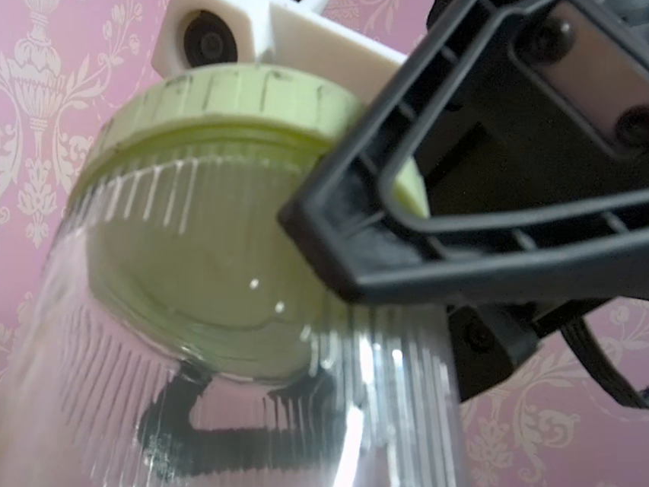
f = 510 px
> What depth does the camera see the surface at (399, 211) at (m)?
Approx. 0.076 metres.
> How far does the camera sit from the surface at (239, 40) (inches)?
Approx. 6.0 inches.
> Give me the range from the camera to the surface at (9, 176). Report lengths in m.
Approx. 0.493 metres.
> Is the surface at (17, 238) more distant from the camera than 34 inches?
No.
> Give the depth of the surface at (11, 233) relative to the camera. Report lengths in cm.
Approx. 50.2 centimetres.
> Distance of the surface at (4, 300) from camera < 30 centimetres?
No.
